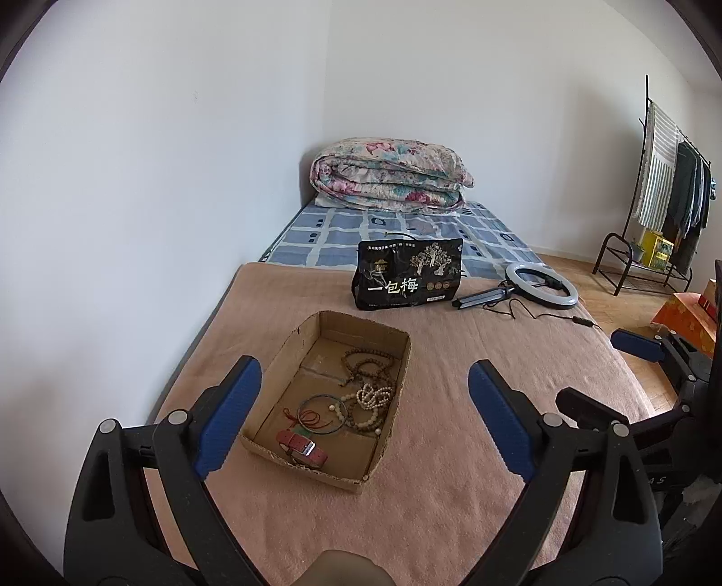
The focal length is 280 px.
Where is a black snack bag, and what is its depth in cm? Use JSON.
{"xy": [397, 273], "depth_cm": 57.1}
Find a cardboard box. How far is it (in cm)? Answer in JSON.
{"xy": [307, 367], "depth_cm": 42.9}
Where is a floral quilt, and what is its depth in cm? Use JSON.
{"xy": [359, 173], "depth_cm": 116.5}
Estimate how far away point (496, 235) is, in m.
1.15
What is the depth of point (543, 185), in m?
1.56
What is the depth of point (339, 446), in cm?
31.8
